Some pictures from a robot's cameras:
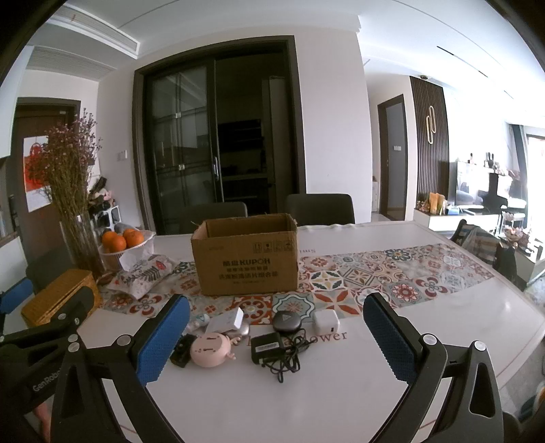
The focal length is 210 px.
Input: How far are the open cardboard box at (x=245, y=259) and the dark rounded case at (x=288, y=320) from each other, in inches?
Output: 6.4 inches
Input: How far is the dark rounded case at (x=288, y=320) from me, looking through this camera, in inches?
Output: 14.1 inches
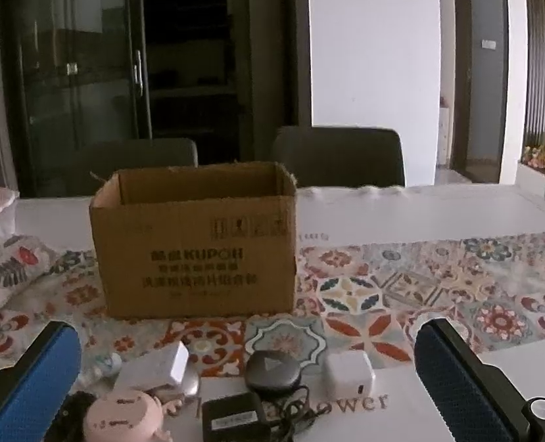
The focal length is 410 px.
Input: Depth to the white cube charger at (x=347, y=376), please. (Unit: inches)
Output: 13.8 inches
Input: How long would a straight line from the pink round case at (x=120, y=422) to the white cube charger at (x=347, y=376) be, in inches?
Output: 8.0 inches
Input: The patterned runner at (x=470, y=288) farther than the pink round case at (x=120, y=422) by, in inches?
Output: 9.4 inches
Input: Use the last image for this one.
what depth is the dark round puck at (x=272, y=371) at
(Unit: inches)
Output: 14.2 inches
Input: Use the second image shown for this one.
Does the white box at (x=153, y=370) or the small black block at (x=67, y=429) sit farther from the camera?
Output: the white box
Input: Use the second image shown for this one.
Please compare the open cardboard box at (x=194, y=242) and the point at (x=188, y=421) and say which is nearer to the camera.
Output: the point at (x=188, y=421)
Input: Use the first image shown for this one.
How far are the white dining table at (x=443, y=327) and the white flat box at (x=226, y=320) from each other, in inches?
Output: 17.0 inches
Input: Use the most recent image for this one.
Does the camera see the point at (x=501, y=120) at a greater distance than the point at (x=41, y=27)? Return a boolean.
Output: true
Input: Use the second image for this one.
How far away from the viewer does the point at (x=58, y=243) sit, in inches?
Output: 26.4 inches
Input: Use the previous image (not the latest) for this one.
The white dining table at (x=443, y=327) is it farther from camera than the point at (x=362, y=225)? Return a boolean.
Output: false
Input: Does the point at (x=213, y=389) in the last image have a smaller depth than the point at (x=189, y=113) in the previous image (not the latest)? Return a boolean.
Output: true
